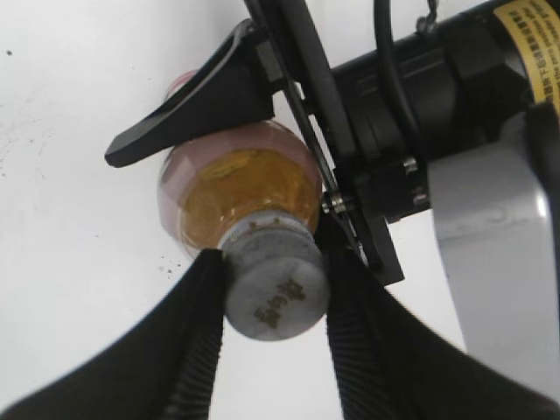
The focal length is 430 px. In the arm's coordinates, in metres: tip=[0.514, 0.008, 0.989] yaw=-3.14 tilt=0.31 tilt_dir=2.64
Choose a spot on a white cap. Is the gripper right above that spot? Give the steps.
White cap: at (278, 293)
Where the gripper would land: (278, 284)
Gap right in the picture ≈ -0.002 m
Gap up in the picture ≈ 0.005 m, ignoring height (the point only appears below the landing spot because of the viewpoint)
Picture right, in the arm's axes = (cos(yaw), sin(yaw)) = (cos(-3.14), sin(-3.14)) = (-1.000, -0.002)
Picture up, in the arm's axes = (-sin(yaw), cos(yaw)) = (0.002, -1.000)
Move = gap right * picture right + gap up * picture up = -0.002 * (-1.000, -0.002) + 0.005 * (0.002, -1.000) = (0.002, -0.005) m
Target = tip + move = (0.514, 0.008) + (0.002, -0.005) = (0.516, 0.003) m
Length of the move = sqrt(0.002^2 + (-0.005)^2) = 0.005 m
Lined up (within 0.02 m)? 0.005 < 0.02, so yes
